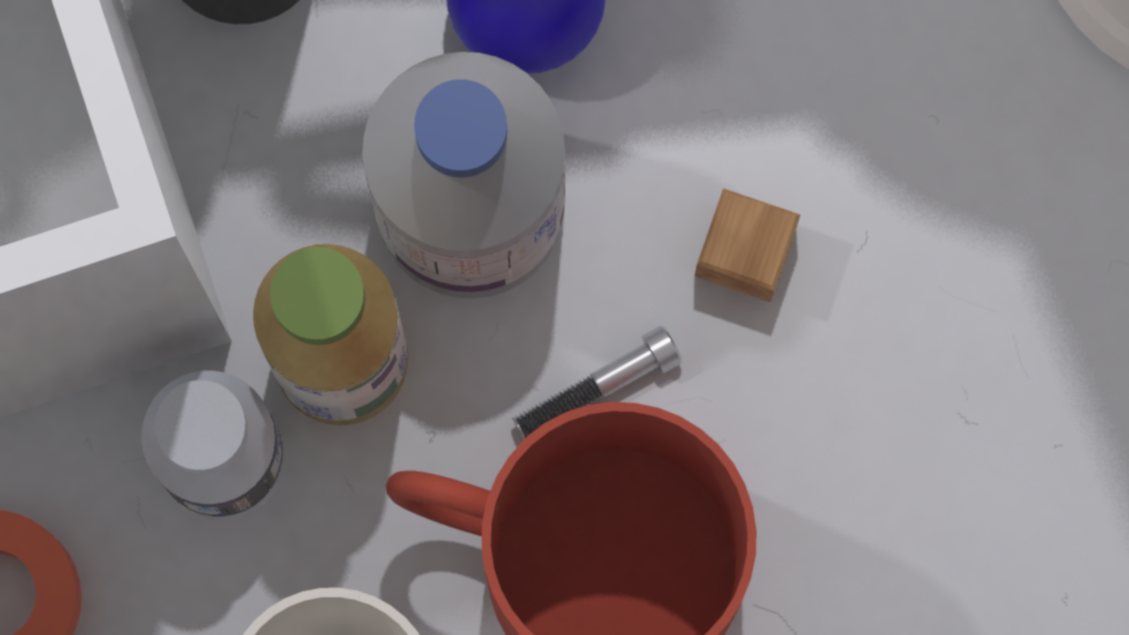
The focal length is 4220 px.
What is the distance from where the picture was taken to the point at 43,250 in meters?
1.282

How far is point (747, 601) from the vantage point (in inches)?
58.50

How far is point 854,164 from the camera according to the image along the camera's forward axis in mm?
1510

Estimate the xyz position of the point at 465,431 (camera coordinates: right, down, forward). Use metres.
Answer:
(-0.035, 0.040, 1.495)

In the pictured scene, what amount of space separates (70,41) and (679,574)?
12.71 inches

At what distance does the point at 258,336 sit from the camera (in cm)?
139.3

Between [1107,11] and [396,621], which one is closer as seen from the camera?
[396,621]

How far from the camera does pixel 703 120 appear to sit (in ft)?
4.961

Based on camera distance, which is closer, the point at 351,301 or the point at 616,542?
the point at 351,301

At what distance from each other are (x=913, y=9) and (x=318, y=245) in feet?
0.837

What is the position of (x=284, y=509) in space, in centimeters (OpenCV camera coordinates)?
(-9.9, 6.8, 149.1)

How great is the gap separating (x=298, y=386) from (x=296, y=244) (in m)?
0.108

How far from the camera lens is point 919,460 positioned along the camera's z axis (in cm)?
149.3

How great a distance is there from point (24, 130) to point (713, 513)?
0.282 metres

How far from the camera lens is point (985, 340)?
1500mm

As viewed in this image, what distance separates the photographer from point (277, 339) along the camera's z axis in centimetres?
137.9

